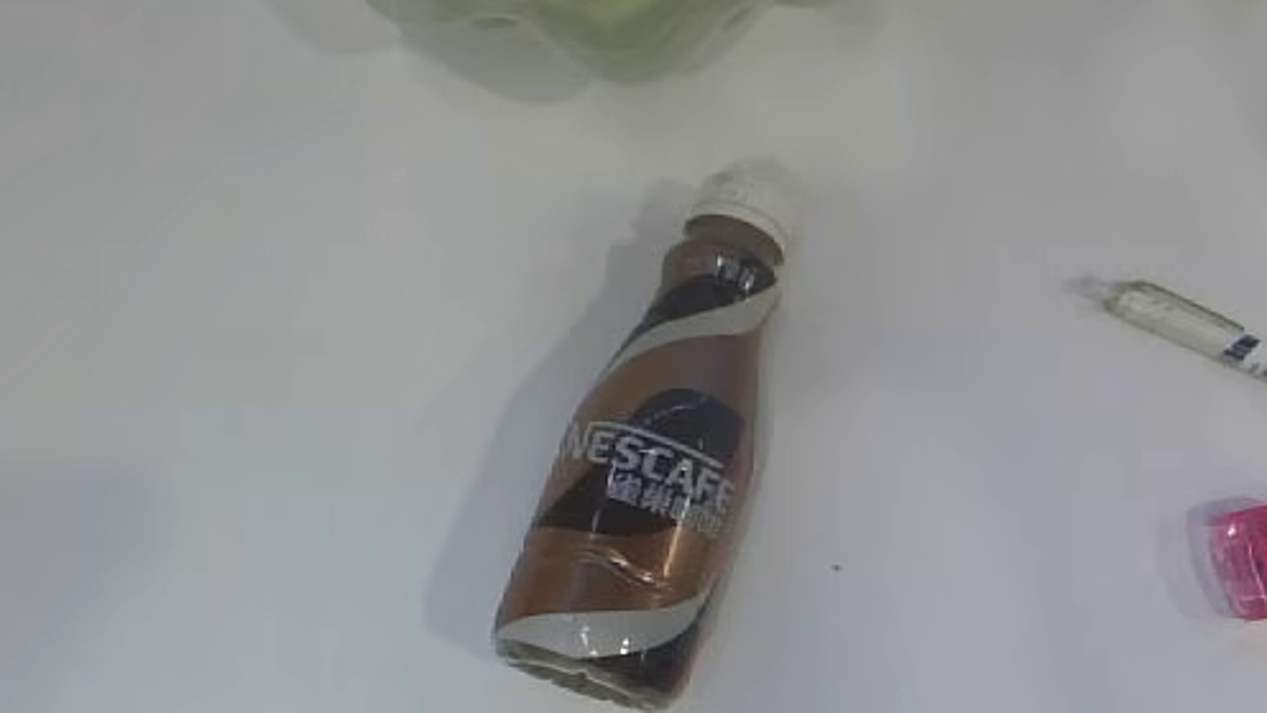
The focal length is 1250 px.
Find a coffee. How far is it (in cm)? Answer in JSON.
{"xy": [644, 466], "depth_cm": 34.9}
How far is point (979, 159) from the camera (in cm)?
44.8
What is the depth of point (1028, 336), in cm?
43.7
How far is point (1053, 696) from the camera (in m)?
0.415
